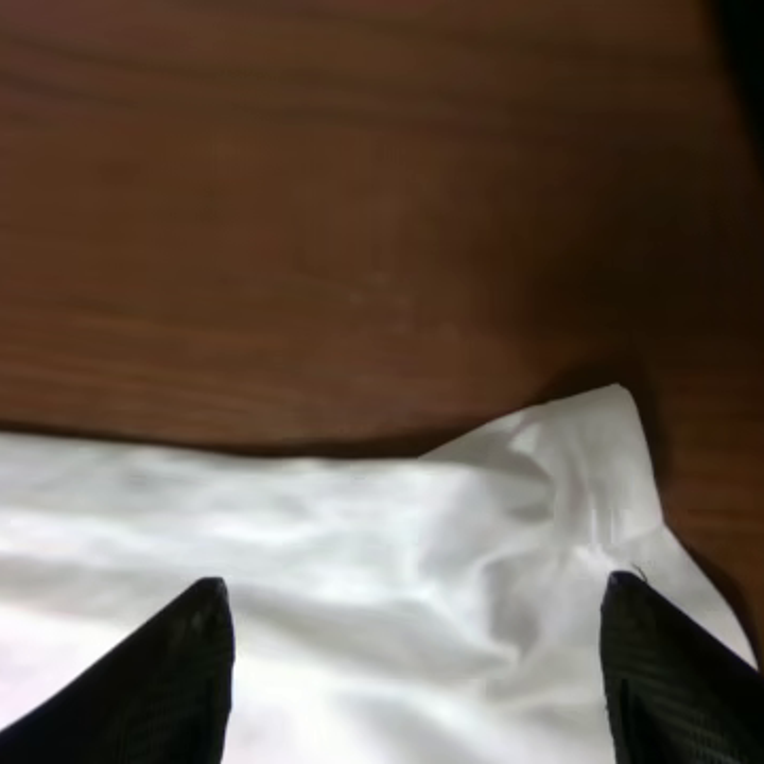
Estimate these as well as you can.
Along the gripper's pointing direction, the cloth seen at (410, 616) lies ahead of the fingertips by 8 cm.
